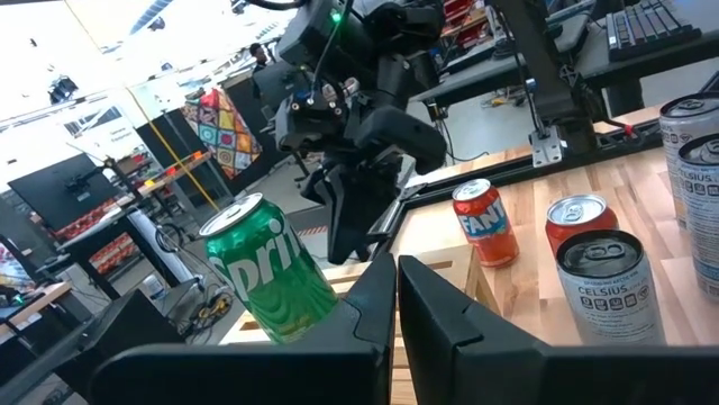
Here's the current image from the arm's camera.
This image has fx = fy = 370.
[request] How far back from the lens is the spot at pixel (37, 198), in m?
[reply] It's about 2.47 m away.
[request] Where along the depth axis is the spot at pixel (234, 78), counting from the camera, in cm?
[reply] It's roughly 548 cm from the lens.
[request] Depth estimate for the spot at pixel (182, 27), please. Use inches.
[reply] That's 198 in.
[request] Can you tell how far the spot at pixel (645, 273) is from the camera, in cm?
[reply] Roughly 24 cm from the viewpoint.
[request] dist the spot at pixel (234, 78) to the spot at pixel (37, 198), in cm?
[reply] It's about 355 cm.
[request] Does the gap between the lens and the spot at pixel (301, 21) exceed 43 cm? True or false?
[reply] False
